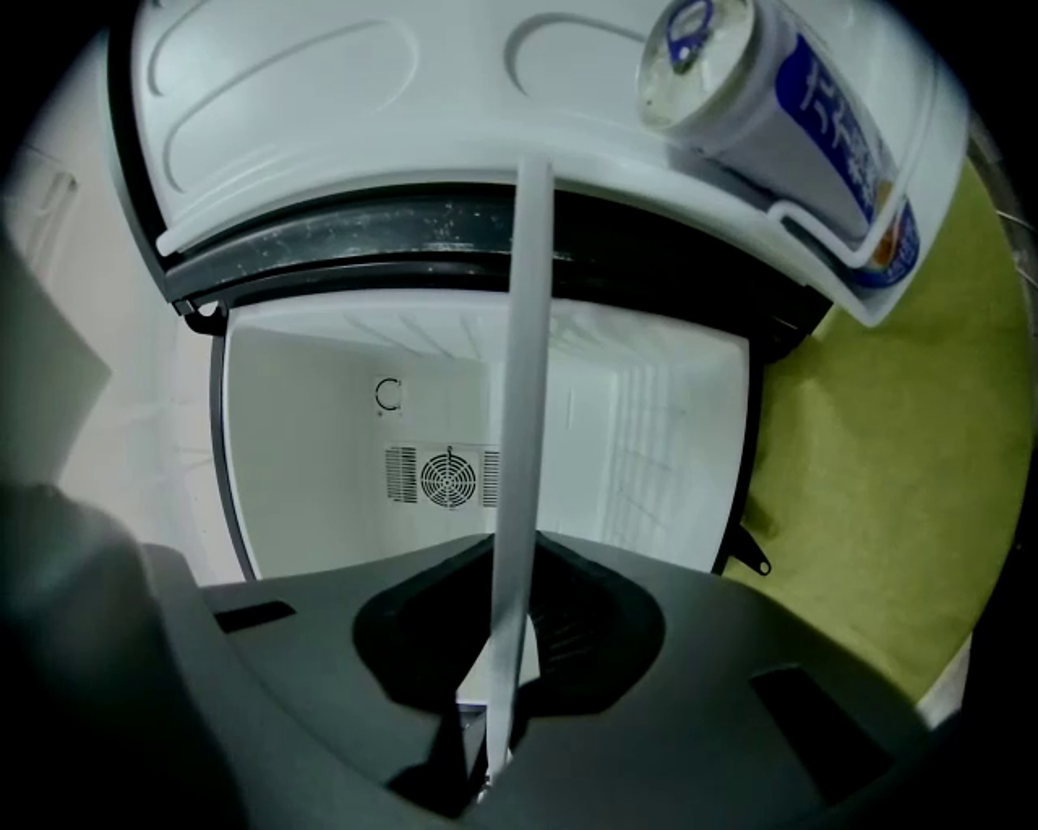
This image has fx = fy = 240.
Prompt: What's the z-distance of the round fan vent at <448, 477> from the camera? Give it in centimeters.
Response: That's 27.8cm.

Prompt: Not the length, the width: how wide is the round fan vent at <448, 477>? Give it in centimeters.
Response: Best guess: 6.7cm.

